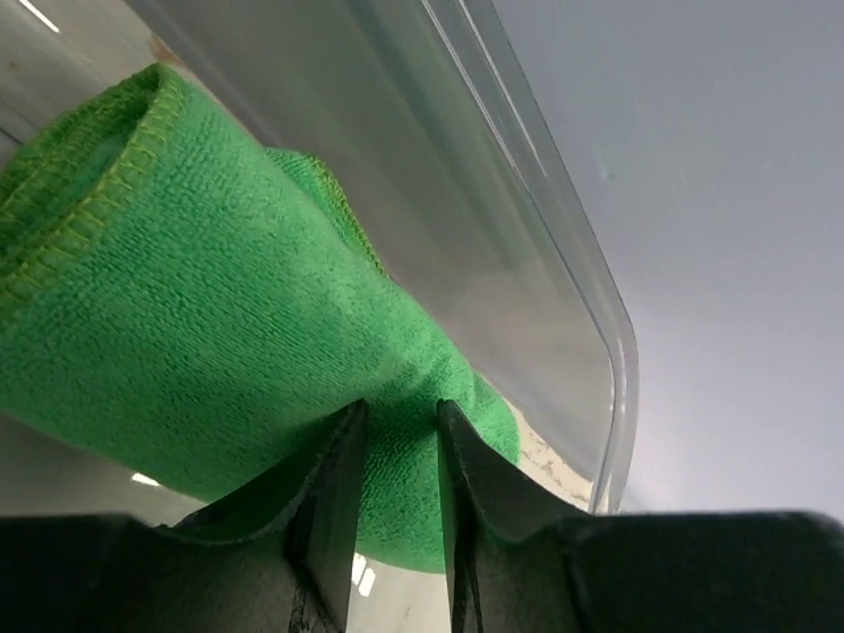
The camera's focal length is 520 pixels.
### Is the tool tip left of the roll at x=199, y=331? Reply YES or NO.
NO

